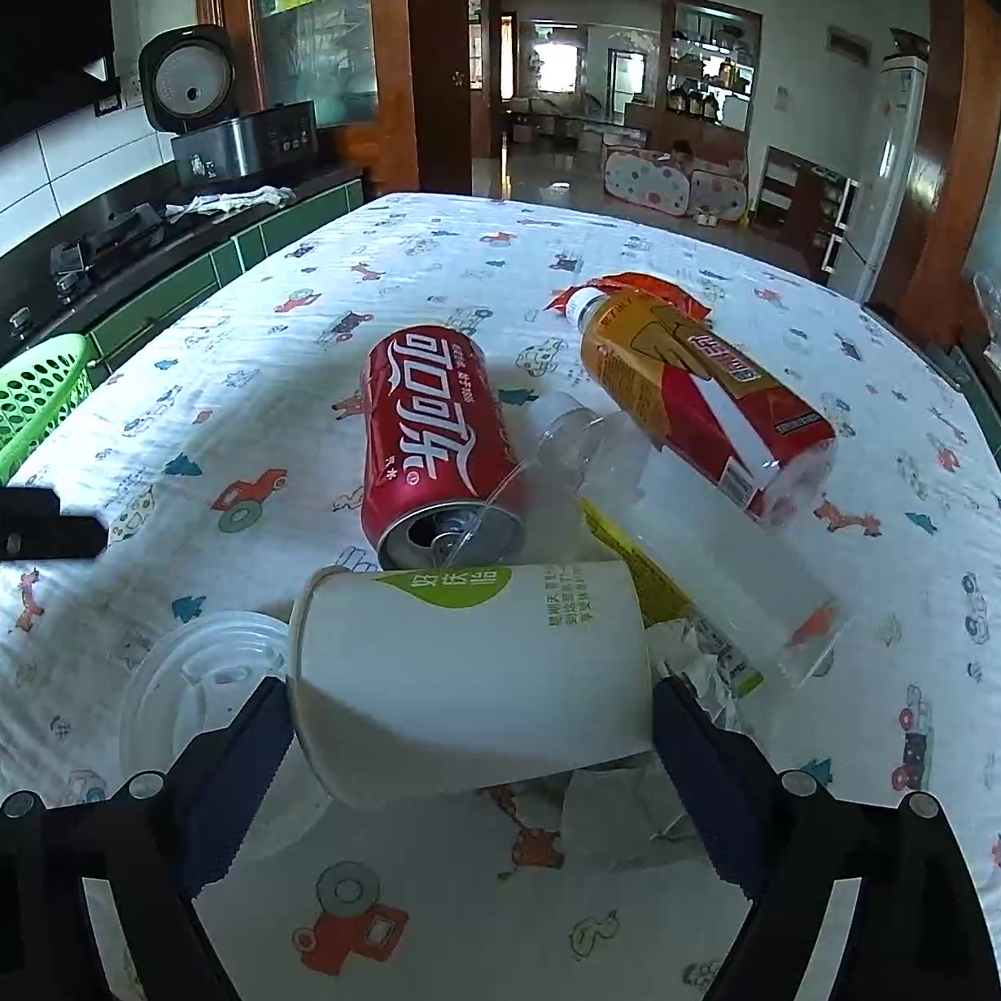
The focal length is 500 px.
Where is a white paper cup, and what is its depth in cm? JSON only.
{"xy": [453, 679], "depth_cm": 11.4}
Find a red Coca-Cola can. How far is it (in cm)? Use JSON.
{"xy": [439, 456], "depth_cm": 16.5}
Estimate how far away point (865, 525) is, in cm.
22.5
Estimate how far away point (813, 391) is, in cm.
29.8
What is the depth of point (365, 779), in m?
0.112
